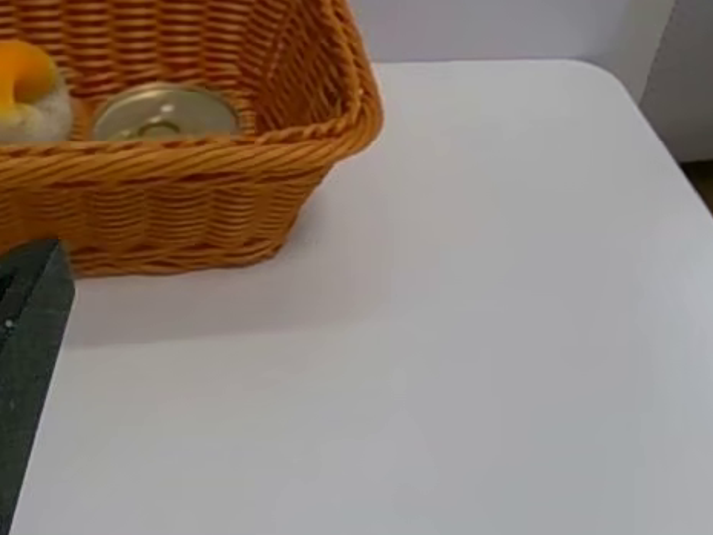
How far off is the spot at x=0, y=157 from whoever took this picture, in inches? 14.1 in
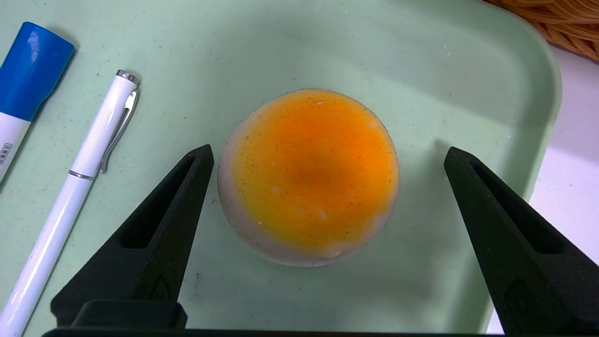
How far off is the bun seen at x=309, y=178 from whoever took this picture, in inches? 3.9 in
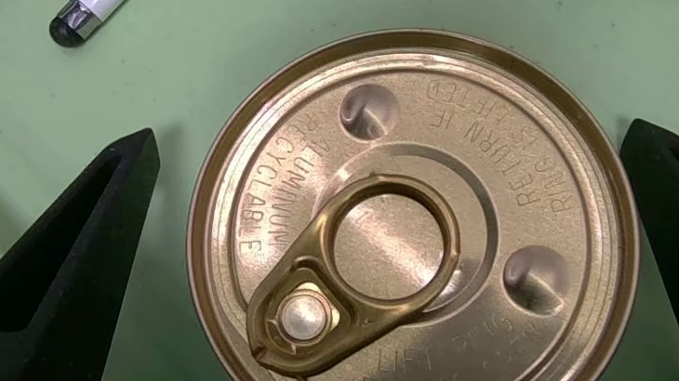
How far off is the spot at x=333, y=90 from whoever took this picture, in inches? 3.9 in
